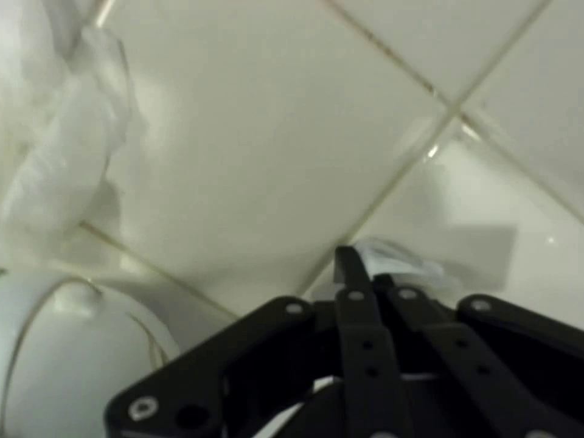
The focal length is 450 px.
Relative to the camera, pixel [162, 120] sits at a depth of 15.1cm.
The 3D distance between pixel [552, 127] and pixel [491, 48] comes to 3.5cm.
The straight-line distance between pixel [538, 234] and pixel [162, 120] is 14.3cm.
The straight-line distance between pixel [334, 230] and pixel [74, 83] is 10.1cm.
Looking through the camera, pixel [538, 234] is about 17.0cm away.
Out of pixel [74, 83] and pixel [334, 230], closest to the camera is pixel [74, 83].
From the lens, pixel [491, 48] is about 14.5cm away.
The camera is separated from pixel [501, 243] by 17.1cm.
